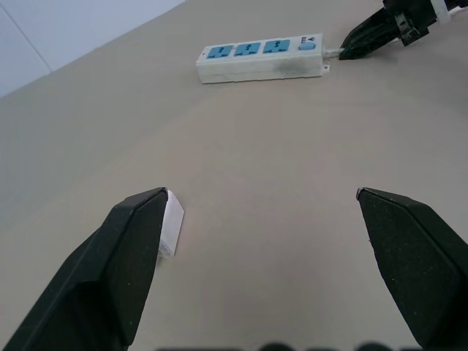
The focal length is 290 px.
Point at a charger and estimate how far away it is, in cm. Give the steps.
Pixel: (173, 226)
Opposite edges: (166, 257), (176, 198)
Size in pixels = sqrt((176 - 166)**2 + (257 - 198)**2) = 60 px
Actual size ~ 4.9 cm
Depth = focal length * actual size / size in pixels = 290 * 4.9 / 60 = 23.7 cm
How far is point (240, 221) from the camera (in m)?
0.251
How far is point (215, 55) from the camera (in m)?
0.401
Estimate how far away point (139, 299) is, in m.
0.075
